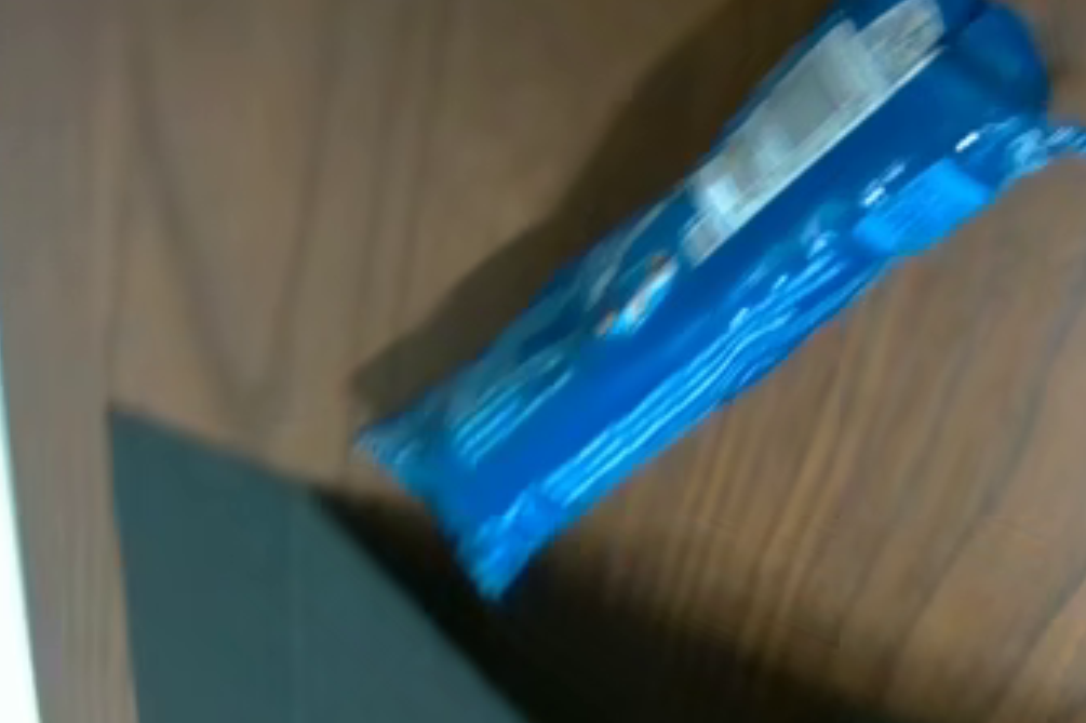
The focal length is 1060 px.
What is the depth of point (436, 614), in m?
0.31
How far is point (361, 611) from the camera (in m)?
0.30
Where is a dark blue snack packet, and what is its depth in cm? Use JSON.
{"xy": [886, 131], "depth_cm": 16.6}
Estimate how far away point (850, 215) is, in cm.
17.3
